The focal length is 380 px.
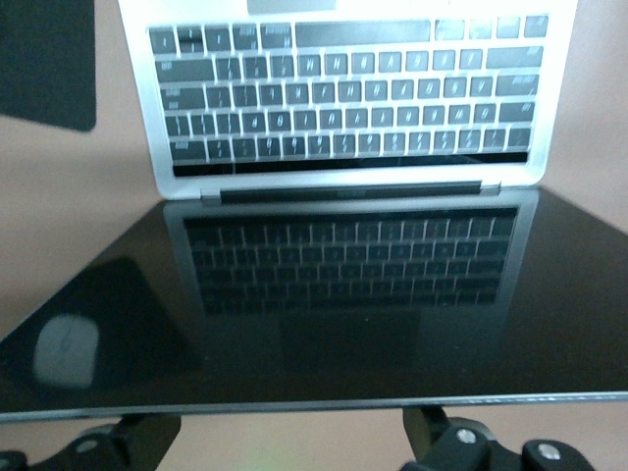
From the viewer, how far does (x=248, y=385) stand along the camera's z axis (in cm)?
13.0

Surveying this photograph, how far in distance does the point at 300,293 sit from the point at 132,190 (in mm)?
196

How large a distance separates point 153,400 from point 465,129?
263 millimetres

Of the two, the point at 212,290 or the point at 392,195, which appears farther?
the point at 392,195

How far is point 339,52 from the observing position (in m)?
0.260

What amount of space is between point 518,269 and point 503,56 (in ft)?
0.528

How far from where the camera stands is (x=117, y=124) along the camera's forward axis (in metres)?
0.283

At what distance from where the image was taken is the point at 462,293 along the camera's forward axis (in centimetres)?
17.4

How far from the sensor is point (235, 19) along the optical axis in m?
0.251

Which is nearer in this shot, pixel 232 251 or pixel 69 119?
pixel 232 251

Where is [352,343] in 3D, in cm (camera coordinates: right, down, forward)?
(1.4, 4.0, 14.7)

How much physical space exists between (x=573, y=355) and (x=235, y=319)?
131 mm

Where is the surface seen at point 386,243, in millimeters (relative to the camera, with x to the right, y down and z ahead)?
(40, 2, 223)

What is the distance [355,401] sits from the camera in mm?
123

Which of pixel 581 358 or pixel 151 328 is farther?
pixel 151 328

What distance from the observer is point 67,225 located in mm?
313

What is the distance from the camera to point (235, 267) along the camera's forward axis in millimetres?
204

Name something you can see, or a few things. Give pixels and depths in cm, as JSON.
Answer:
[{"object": "keyboard", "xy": [343, 97], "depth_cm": 27.1}]
